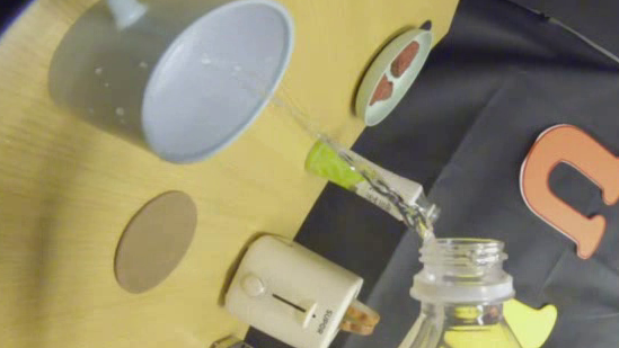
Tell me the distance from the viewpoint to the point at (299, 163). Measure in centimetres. 58.6 centimetres
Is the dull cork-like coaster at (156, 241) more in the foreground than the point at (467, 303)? No
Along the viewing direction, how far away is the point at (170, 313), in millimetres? 416 millimetres
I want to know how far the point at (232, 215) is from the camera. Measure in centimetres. 48.0 centimetres
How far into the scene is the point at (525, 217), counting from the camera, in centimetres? 68.5 centimetres
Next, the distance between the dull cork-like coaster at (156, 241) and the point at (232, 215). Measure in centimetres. 14.5 centimetres
